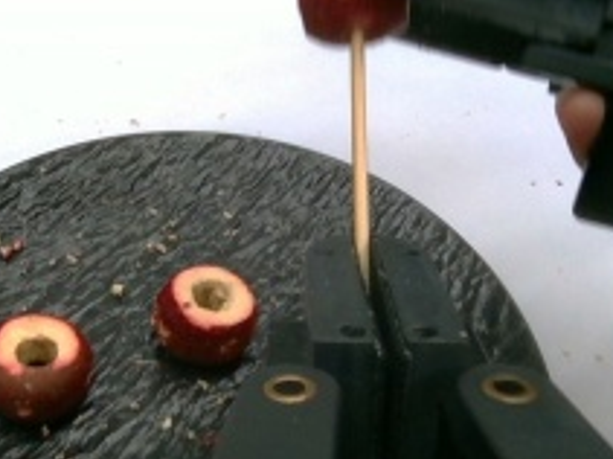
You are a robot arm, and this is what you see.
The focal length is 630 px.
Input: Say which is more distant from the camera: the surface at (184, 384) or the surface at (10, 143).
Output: surface at (10, 143)
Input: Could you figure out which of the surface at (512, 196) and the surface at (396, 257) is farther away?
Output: surface at (512, 196)
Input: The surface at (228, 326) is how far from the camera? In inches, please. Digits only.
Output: 7.3
